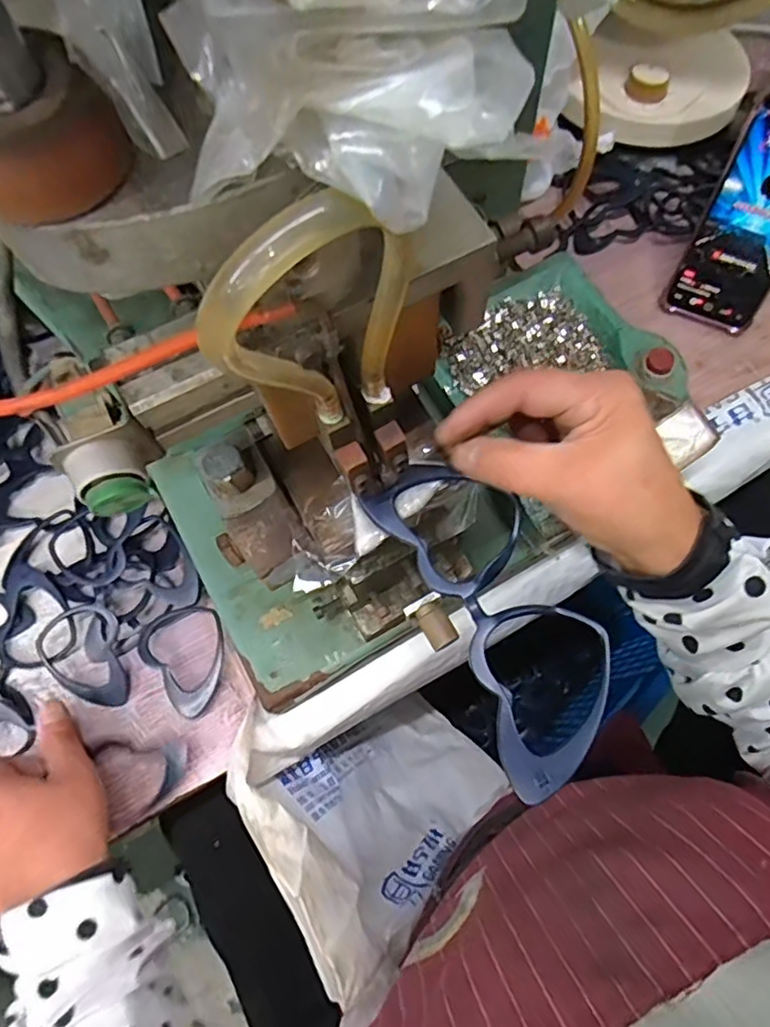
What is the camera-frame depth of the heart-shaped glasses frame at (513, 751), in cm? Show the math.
Edge pixels: (411, 465), (576, 774)
Real size across the view ≈ 14.8 cm
Size in the image = √((576 - 411)² + (774 - 465)²) = 350 px
Focal length ≈ 590 px
Distance = focal length × real size / size in the image = 590 × 14.8 / 350 = 24.9 cm
